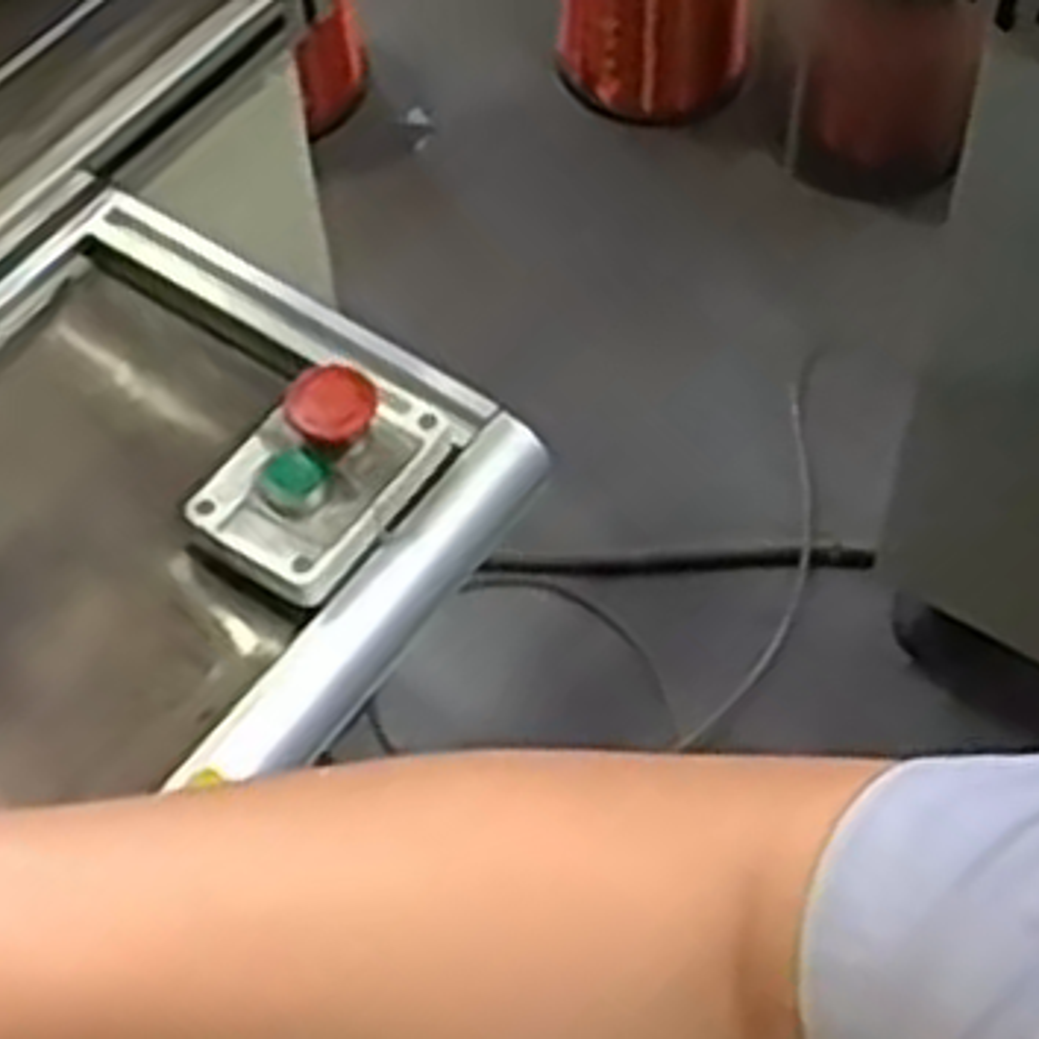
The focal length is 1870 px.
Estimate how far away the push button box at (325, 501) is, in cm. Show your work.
Edge pixels: (403, 388), (238, 572)
Actual size: about 10.6 cm
Apparent size = sqrt((403 - 238)^2 + (572 - 388)^2) = 247 px
Distance = focal length * actual size / apparent size = 1870 * 10.6 / 247 = 80.3 cm
